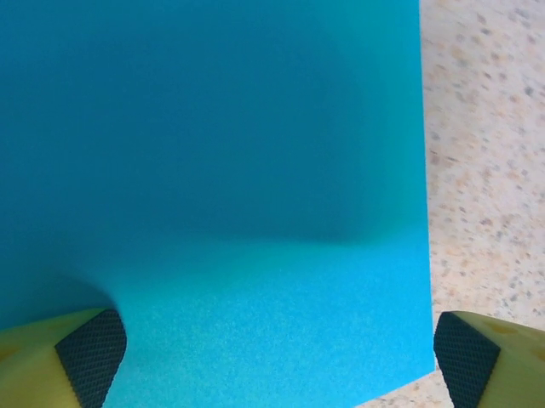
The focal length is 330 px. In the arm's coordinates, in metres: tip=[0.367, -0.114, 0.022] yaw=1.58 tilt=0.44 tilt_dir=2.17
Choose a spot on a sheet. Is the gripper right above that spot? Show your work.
Sheet: at (214, 170)
Where the gripper would land: (261, 301)
Gap right in the image ≈ -0.013 m
Gap up in the image ≈ 0.043 m
Image right, in the arm's axes = (cos(yaw), sin(yaw)) = (cos(1.58), sin(1.58)) = (-0.009, 1.000)
Image up, in the arm's axes = (-sin(yaw), cos(yaw)) = (-1.000, -0.009)
Move = gap right · image right + gap up · image up = -0.013 · (-0.009, 1.000) + 0.043 · (-1.000, -0.009) = (-0.043, -0.013) m
Target = tip + move = (0.367, -0.114) + (-0.043, -0.013) = (0.324, -0.127) m
Length of the move = √((-0.043)² + (-0.013)²) = 0.045 m
Lined up (within 0.02 m)? 0.045 ≥ 0.02, so no
